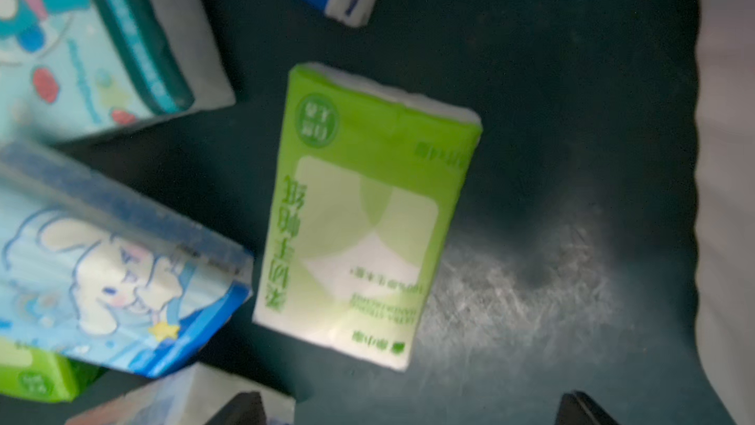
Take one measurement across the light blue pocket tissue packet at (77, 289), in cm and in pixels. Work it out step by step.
Real size ≈ 5.5 cm
Edges: (49, 350), (125, 187)
Size in pixels = √((125 - 49)² + (350 - 187)²) = 180 px
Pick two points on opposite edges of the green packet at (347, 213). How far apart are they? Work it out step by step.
Real size ≈ 4.9 cm
Edges: (274, 191), (443, 242)
Size in pixels = √((443 - 274)² + (242 - 191)²) = 177 px
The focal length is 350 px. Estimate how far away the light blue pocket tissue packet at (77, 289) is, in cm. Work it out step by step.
Depth = focal length · real size / size in pixels = 350 · 5.5 / 180 = 10.7 cm
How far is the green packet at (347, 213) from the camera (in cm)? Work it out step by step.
Depth = focal length · real size / size in pixels = 350 · 4.9 / 177 = 9.7 cm
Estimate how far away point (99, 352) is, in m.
0.118
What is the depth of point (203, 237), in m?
0.125
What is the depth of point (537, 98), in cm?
11.0
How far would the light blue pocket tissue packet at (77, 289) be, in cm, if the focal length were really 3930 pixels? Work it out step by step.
Depth = focal length · real size / size in pixels = 3930 · 5.5 / 180 = 120.1 cm
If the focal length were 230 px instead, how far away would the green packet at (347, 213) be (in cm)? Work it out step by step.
Depth = focal length · real size / size in pixels = 230 · 4.9 / 177 = 6.4 cm
